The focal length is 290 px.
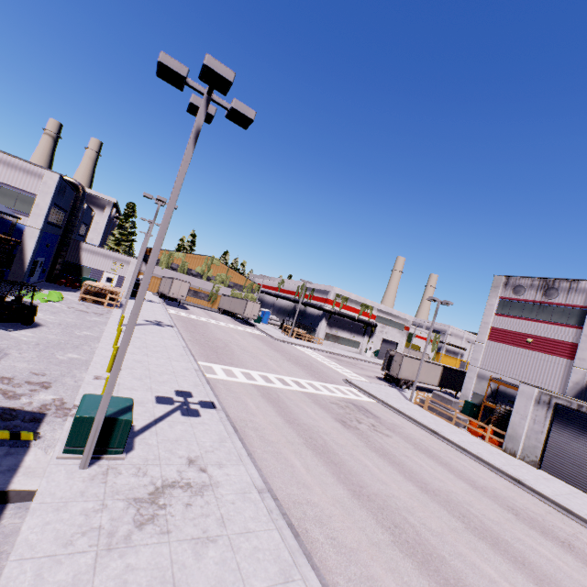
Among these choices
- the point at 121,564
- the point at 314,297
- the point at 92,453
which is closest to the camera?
the point at 121,564

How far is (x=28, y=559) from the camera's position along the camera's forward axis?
15.7ft

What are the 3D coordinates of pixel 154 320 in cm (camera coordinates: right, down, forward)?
(-1315, 256, 2778)

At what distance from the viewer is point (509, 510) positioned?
12.4 m

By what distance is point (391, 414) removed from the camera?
2191 centimetres

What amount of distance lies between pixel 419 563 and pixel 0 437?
11270 millimetres

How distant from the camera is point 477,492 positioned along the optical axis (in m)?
13.2

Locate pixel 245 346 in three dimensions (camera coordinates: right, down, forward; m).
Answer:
(-5.03, 5.51, 30.67)

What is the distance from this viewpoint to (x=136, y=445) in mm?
8555

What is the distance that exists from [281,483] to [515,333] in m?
29.5

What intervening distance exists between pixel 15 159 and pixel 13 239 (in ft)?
53.6

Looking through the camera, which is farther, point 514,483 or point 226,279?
point 226,279

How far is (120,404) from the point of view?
834 cm

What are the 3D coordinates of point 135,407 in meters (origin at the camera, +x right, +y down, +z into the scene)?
(-5.75, 4.15, 10.67)

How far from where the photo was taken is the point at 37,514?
5.60 m

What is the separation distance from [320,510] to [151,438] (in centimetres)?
554

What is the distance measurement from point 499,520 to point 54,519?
14.4 metres

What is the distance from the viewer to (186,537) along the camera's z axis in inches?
240

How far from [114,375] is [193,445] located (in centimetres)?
390

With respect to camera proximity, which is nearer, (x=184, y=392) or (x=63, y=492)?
(x=63, y=492)

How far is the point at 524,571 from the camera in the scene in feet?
28.8

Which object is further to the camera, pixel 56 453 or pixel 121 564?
pixel 56 453

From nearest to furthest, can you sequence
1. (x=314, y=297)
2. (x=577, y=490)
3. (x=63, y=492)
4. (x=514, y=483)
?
(x=63, y=492)
(x=514, y=483)
(x=577, y=490)
(x=314, y=297)
